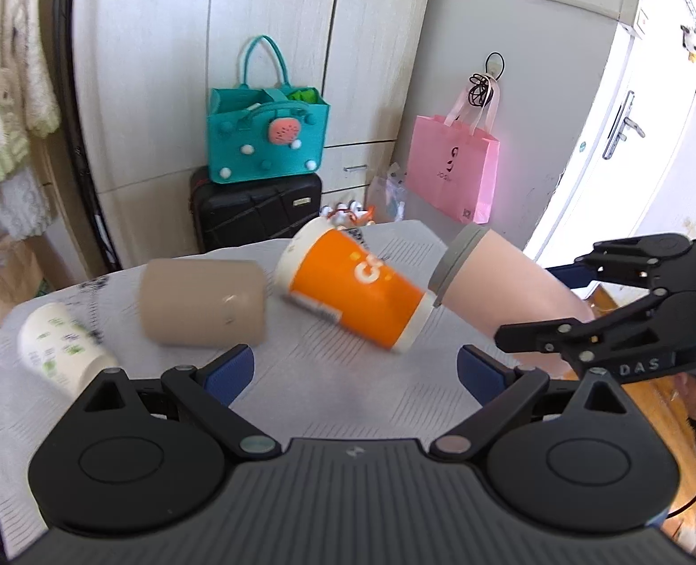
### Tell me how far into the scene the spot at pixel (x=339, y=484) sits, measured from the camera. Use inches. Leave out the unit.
2.0

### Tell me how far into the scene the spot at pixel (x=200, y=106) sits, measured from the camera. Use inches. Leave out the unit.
28.8

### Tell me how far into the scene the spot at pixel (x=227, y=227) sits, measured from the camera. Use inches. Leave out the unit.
31.5

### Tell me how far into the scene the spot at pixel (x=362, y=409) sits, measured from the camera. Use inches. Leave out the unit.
10.6

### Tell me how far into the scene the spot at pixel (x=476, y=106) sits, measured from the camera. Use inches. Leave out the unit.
31.1

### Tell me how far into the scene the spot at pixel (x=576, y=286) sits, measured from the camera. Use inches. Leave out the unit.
8.1

